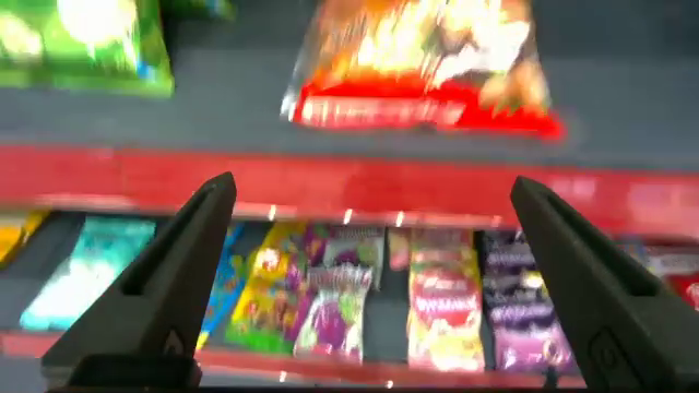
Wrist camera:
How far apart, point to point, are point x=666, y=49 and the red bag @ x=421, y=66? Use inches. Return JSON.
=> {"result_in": 10.4}
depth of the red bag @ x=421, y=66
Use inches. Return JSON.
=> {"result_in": 8.5}
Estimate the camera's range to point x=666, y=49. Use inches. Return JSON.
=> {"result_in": 12.5}
